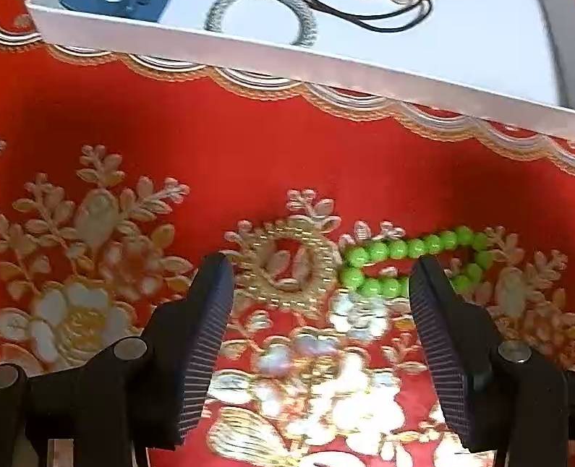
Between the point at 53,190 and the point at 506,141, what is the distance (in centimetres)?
24.6

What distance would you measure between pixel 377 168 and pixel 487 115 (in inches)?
3.01

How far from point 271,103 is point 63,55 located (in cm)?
12.2

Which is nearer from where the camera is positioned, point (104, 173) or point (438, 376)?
point (438, 376)

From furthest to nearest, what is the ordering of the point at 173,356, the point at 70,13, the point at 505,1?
the point at 505,1 > the point at 70,13 > the point at 173,356

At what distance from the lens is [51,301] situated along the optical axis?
18.2cm

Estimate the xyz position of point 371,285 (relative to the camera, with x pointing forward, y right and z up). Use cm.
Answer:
(19.6, 3.7, -2.3)

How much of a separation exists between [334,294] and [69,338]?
0.398 ft

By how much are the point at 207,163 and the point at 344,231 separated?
0.072 meters

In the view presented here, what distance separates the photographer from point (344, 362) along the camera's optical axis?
19.3cm

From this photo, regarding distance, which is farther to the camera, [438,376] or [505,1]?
[505,1]

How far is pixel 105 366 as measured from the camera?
0.079 m

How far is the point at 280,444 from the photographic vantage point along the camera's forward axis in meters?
0.180

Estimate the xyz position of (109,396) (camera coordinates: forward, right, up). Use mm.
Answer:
(72, -32, -30)

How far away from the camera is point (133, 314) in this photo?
18.6 cm

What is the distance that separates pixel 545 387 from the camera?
6.8 cm

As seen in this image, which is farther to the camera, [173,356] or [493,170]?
[493,170]

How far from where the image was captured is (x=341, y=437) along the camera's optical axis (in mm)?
184

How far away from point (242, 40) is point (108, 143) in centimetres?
8.2

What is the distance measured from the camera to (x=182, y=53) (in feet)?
0.689

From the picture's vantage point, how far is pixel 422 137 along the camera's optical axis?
22.5cm

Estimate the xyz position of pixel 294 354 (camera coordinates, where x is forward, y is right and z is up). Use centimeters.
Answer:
(19.1, 0.2, -5.3)

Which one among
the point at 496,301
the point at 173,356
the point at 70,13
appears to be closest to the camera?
the point at 173,356
